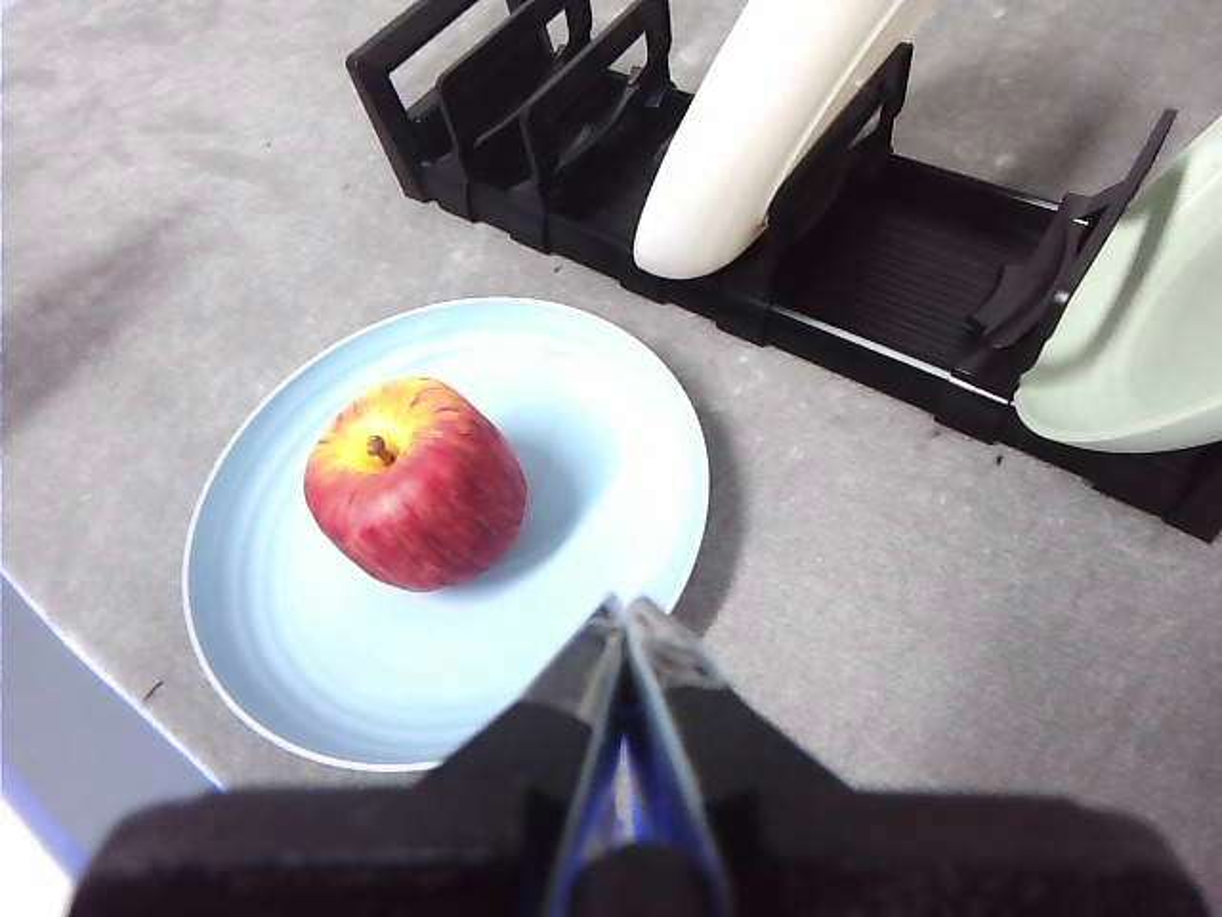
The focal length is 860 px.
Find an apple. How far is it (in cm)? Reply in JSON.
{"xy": [415, 484], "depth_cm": 27.6}
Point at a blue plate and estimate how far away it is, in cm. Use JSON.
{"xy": [592, 449], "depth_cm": 35.1}
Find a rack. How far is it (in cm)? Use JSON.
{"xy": [879, 249], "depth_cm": 38.2}
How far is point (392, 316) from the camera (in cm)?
41.1
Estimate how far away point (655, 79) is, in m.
0.420
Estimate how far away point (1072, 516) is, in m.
0.308
